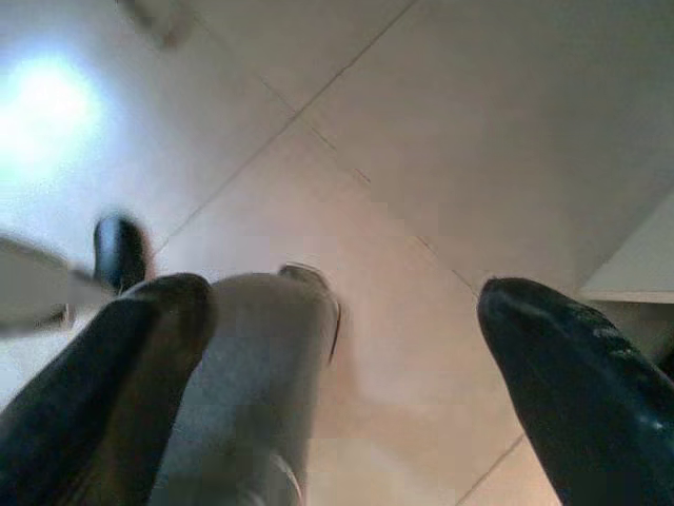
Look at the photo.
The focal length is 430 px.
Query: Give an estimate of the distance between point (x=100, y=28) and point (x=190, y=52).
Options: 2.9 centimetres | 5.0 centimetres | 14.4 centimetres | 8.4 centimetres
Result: 14.4 centimetres
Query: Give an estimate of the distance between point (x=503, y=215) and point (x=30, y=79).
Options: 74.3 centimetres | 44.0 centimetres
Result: 74.3 centimetres
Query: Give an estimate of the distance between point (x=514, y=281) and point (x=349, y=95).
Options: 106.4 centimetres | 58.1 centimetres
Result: 58.1 centimetres
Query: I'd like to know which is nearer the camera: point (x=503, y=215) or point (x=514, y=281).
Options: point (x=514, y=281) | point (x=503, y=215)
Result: point (x=514, y=281)
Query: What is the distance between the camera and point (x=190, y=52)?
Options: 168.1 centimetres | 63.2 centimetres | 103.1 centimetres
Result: 63.2 centimetres
